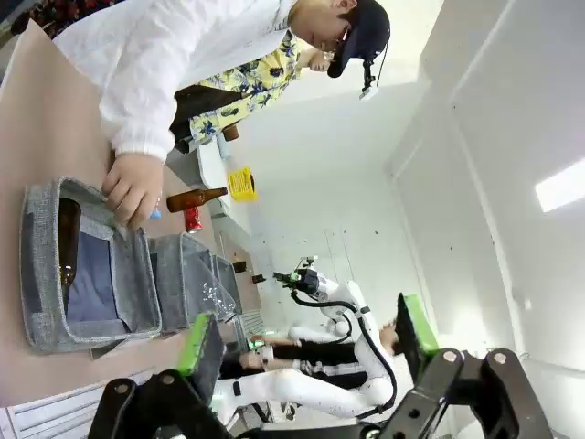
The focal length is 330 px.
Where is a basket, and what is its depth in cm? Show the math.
Pixel: (242, 187)
Edge pixels: (238, 171), (245, 200)
Apparent size = √((245 − 238)² + (200 − 171)²) = 30 px
Physical size ≈ 26.5 cm
Distance from the camera = focal length × physical size ÷ apparent size = 330 × 26.5 ÷ 30 = 291.5 cm
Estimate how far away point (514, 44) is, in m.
1.435
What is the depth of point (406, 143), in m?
3.176
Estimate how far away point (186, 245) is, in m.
0.807
